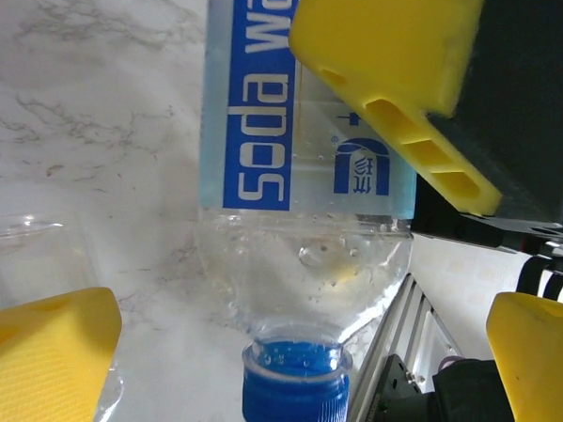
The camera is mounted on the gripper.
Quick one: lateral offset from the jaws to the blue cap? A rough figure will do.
Left by 2 millimetres.
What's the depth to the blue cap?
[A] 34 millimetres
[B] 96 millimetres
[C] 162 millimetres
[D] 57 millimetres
B
